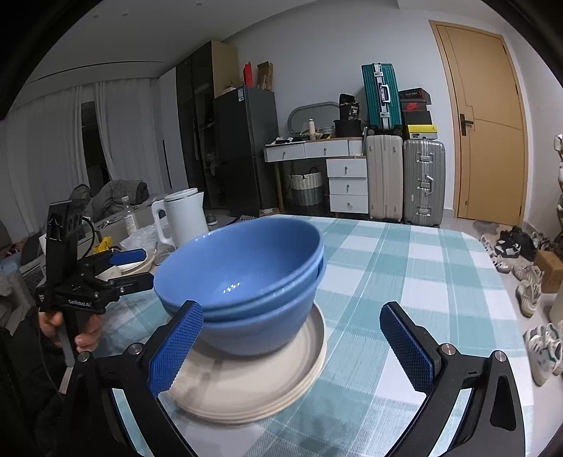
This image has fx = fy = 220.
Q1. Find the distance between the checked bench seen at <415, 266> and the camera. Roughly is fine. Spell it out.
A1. Thirty-nine centimetres

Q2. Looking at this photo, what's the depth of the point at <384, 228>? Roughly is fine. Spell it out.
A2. Fifty-seven centimetres

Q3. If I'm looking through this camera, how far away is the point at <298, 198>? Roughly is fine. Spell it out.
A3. Two hundred twenty-seven centimetres

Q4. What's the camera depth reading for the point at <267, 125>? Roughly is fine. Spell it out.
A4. Two hundred thirty-six centimetres

